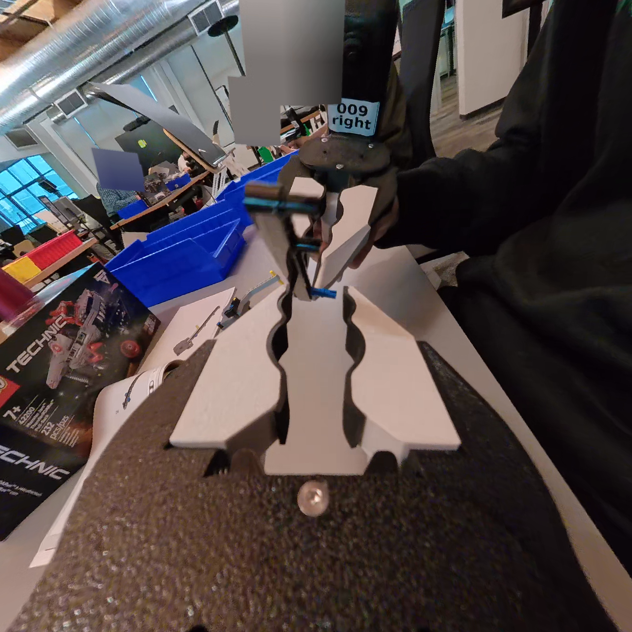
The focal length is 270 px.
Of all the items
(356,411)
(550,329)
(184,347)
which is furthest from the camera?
(184,347)

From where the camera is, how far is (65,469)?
0.29 m

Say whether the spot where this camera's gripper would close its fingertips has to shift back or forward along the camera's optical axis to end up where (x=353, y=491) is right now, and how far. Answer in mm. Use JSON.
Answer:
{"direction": "back", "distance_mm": 102}

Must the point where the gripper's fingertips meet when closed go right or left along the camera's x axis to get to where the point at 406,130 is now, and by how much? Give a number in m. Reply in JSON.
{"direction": "right", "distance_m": 0.336}

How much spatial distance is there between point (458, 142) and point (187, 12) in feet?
17.74

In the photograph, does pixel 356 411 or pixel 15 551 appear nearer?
pixel 356 411

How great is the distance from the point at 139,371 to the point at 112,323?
3.31 inches

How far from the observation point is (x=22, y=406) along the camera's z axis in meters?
0.26

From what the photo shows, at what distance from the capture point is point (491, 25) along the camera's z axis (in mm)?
2708

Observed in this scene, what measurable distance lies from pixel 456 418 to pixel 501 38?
172.57 inches

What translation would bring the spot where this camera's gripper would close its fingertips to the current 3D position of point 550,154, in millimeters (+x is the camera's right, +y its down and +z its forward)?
(196, -120, 69)

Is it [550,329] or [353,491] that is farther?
[550,329]

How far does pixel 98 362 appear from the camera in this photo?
355mm

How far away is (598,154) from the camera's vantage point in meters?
0.17

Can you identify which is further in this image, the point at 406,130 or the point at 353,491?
the point at 406,130

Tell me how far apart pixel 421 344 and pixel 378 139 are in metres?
0.21

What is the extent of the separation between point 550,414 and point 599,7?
26.4 cm

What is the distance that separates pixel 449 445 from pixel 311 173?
0.21 meters

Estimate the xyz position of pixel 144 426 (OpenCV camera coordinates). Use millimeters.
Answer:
(-43, 28, 67)

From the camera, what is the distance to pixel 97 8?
12.829 ft

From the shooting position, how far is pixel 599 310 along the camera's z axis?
152 millimetres

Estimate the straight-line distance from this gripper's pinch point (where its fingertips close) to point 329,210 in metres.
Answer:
0.11

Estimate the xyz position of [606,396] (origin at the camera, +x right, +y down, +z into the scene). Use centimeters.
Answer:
(18.5, 5.1, 16.9)

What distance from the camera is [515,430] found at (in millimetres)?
169

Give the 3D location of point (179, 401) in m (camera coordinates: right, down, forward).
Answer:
(-0.038, 0.024, 0.073)

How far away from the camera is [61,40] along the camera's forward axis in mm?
4120

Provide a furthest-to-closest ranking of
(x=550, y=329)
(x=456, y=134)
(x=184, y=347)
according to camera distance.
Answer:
(x=456, y=134) → (x=184, y=347) → (x=550, y=329)
